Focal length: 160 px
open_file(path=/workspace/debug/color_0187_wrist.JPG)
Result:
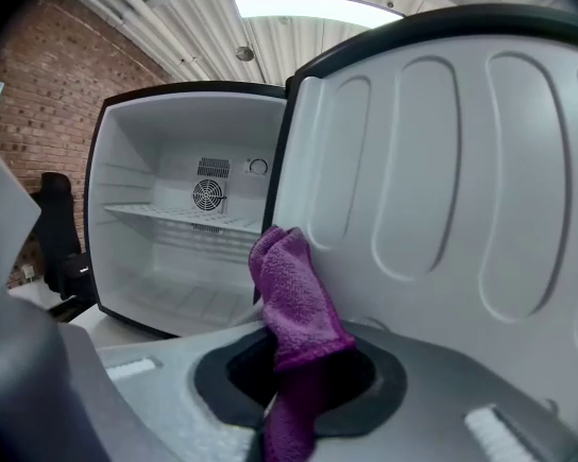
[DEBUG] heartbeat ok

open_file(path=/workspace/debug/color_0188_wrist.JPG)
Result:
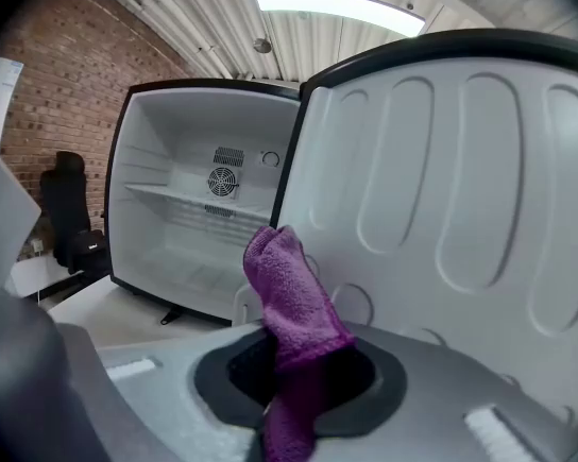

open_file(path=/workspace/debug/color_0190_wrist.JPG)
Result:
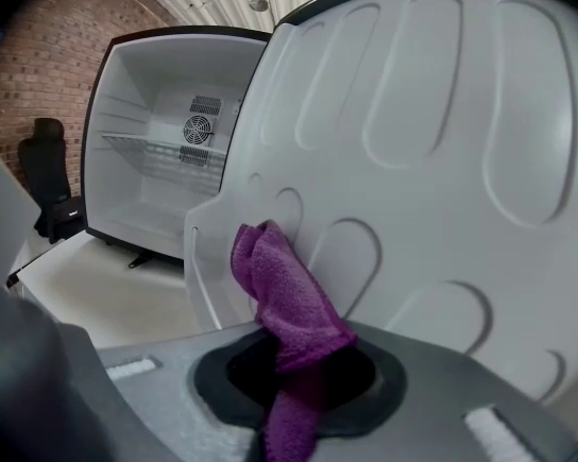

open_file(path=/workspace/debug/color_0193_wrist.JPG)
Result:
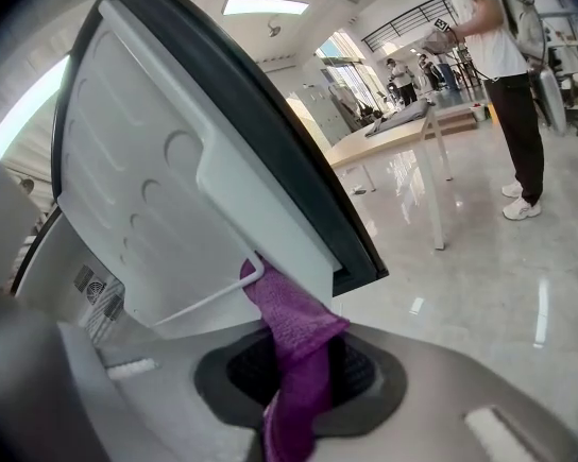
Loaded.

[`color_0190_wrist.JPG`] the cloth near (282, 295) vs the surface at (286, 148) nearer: cloth near (282, 295)
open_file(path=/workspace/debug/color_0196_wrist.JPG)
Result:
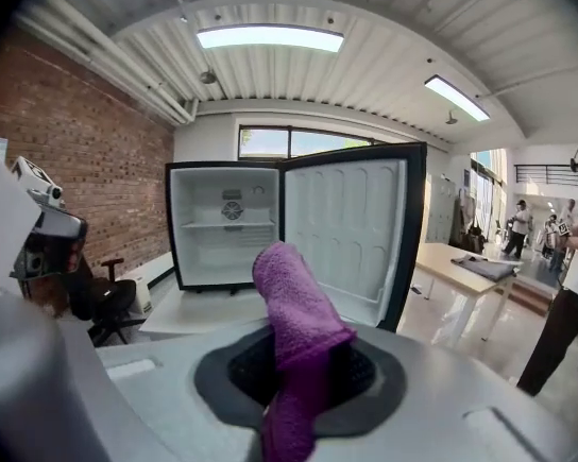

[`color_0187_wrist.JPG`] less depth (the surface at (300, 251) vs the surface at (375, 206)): surface at (375, 206)
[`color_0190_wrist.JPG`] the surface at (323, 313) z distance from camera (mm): 79
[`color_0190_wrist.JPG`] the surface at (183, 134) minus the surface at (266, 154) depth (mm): 233
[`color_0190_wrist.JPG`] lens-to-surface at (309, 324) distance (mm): 76
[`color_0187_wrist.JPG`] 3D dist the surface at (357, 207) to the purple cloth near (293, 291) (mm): 66
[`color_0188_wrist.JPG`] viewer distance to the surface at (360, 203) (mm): 119
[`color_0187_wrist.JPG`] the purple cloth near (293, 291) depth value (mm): 88
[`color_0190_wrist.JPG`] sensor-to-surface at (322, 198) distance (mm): 95
